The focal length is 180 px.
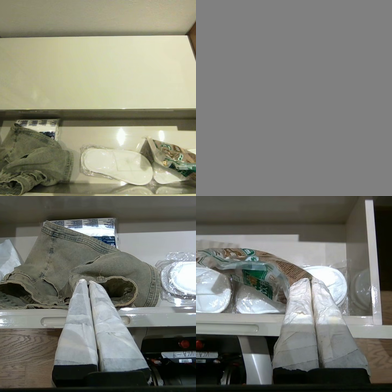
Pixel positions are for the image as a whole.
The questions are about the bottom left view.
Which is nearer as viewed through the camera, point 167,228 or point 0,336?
point 167,228

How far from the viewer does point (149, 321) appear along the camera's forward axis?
0.961 feet

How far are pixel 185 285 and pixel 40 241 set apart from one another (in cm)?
37.4

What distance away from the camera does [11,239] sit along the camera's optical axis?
472mm

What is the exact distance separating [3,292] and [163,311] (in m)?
0.29

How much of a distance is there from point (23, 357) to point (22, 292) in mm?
571

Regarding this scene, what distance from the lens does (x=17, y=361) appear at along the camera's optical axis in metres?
0.78

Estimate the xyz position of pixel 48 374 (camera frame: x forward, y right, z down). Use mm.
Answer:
(782, -227, 370)

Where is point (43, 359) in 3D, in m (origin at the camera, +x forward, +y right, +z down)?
(0.795, -0.253, 0.302)

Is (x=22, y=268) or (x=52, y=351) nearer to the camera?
(x=22, y=268)

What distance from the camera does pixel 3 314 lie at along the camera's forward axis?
286 mm

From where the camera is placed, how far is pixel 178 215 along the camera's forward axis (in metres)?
0.53

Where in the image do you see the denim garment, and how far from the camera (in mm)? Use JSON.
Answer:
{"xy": [60, 264], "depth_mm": 436}

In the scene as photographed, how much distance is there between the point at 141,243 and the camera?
515mm

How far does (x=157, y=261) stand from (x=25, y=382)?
0.73 metres

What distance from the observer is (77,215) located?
473mm

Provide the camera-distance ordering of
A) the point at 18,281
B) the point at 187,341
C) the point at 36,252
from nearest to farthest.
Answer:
1. the point at 18,281
2. the point at 36,252
3. the point at 187,341

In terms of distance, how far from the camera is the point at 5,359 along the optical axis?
77.3 centimetres
